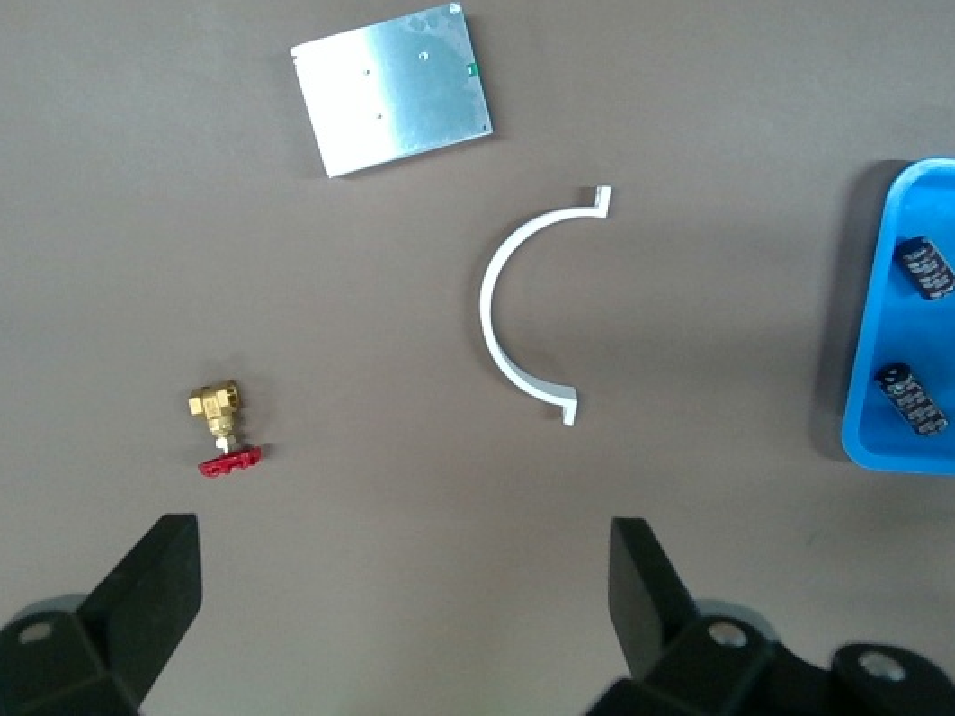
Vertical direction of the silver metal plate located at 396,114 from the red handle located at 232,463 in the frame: up
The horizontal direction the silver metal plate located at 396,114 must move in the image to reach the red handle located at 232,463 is left.
